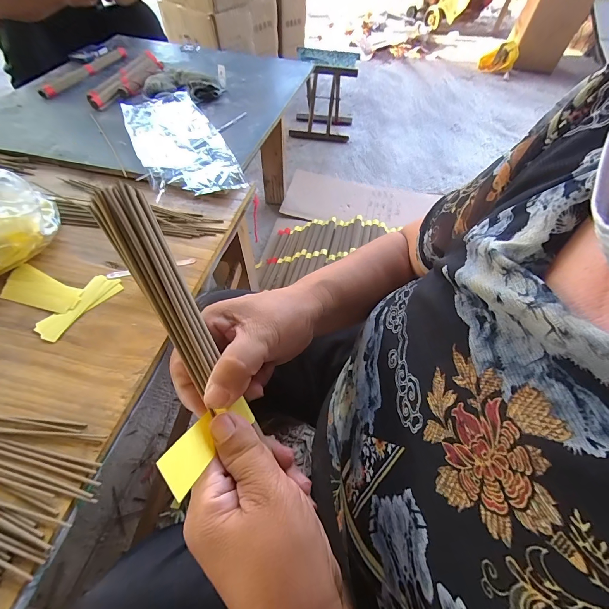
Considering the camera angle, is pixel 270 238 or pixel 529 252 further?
pixel 270 238

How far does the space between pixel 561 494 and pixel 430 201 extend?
4.134 ft

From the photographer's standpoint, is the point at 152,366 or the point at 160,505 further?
the point at 160,505

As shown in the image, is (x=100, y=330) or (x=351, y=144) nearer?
(x=100, y=330)

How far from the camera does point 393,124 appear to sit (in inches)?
64.14

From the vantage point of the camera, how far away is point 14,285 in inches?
17.55

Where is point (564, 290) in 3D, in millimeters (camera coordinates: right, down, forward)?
(117, -6, 138)

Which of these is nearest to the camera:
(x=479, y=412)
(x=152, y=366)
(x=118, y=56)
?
(x=479, y=412)

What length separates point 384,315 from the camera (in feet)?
0.79

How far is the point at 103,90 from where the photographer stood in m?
0.76

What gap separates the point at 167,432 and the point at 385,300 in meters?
0.70

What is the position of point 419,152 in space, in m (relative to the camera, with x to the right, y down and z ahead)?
(0.551, -0.729, 1.459)

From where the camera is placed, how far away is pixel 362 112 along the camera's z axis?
66.50 inches

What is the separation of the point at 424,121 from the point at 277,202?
107.2 cm

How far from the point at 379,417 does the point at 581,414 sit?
0.360ft

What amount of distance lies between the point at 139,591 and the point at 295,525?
0.727ft

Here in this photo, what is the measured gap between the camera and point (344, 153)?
4.717ft

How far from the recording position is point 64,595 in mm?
568

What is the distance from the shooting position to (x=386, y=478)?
0.18 meters

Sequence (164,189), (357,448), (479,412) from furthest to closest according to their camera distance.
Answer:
(164,189), (357,448), (479,412)

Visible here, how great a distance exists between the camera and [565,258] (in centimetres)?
14.4

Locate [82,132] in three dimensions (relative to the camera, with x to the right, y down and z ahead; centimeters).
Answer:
(-50.2, -38.9, 68.8)

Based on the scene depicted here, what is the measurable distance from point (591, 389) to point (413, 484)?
94 mm
